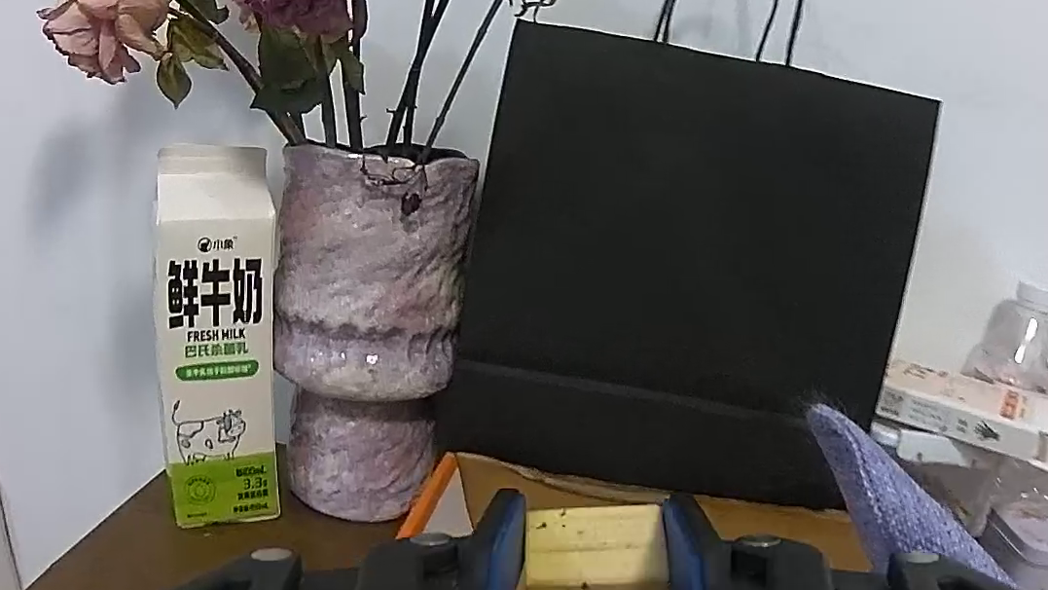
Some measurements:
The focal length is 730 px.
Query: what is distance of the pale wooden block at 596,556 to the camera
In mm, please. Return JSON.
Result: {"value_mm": 135}
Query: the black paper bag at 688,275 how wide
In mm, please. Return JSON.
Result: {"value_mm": 246}
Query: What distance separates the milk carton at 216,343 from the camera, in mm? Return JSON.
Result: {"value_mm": 378}
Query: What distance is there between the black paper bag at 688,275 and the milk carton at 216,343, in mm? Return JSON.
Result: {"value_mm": 273}
